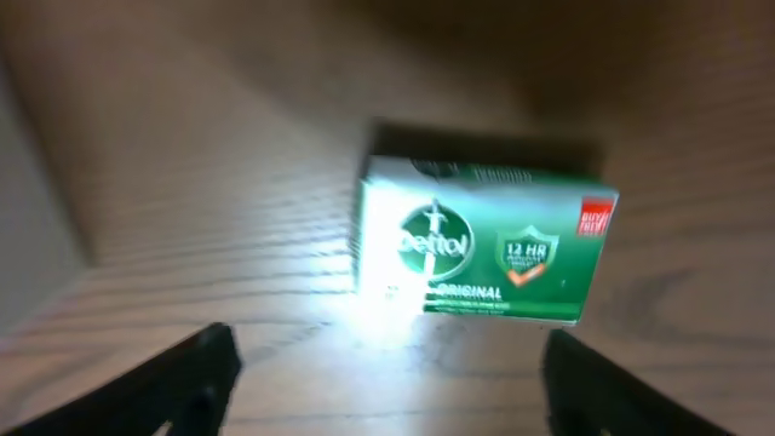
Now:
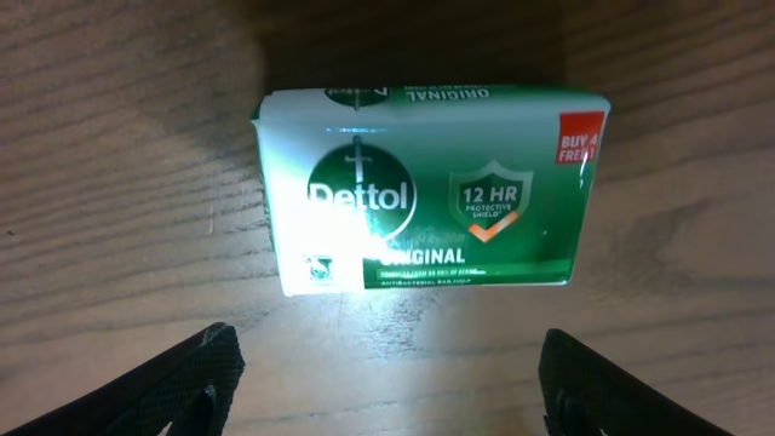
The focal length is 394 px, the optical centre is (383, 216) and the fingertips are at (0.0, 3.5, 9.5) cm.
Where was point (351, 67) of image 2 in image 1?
[430, 144]
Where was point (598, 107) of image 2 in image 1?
[610, 194]
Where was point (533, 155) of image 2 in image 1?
[560, 224]
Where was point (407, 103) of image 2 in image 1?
[473, 179]
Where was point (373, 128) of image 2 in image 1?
[447, 195]
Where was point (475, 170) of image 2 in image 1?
[517, 231]
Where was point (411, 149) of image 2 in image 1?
[472, 211]
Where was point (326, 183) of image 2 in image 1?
[408, 230]
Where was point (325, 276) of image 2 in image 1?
[392, 298]
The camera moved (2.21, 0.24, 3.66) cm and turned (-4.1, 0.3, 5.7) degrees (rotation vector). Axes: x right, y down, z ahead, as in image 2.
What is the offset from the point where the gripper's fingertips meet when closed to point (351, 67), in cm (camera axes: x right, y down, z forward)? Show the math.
In image 1: (430, 144)
Lens distortion: small
Corrected for the turn = (430, 144) rotated by (4.1, -0.3, -5.7) degrees = (420, 110)
Shift in x = 420 − 351 = 69 px
Pixels from centre = 420 − 383 = 37 px
Depth = (focal length × move right − pixels from centre × move ahead) / shift = (394 × 2.21 − 37 × 3.66) / 69 = (870.74 − 135.42) / 69 = 735.32 / 69 = 10.7 cm
Right of the camera = (x − centre x) × depth / focal length = (351 − 383) × 10.7 / 394 = -0.9 cm
Down from the camera = (y − centre y) × depth / focal length = (67 − 216) × 10.7 / 394 = -4.0 cm
Offset = (right, down, depth) − fingertips = (-0.9, -4.0, 10.7) − (0.0, 3.5, 9.5) = (-0.9, -7.5, 1.2) cm
Between the fingers? no
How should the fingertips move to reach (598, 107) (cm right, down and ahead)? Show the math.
In image 1: (610, 194)
Lens distortion: small
Corrected for the turn = (610, 194) rotated by (4.1, -0.3, -5.7) degrees = (604, 143)
Shift in y = 143 − 107 = 36 px
Pixels from centre = 143 − 216 = -73 px
Depth = (focal length × move down − pixels from centre × move ahead) / shift = (394 × 0.24 − (-73) × 3.66) / 36 = (94.56 − (-267.18)) / 36 = 361.74 / 36 = 10.0 cm
Right of the camera = (x − centre x) × depth / focal length = (598 − 383) × 10.0 / 394 = 5.5 cm
Down from the camera = (y − centre y) × depth / focal length = (107 − 216) × 10.0 / 394 = -2.8 cm
Offset = (right, down, depth) − fingertips = (5.5, -2.8, 10.0) − (0.0, 3.5, 9.5) = (5.5, -6.3, 0.5) cm
Between the fingers? no
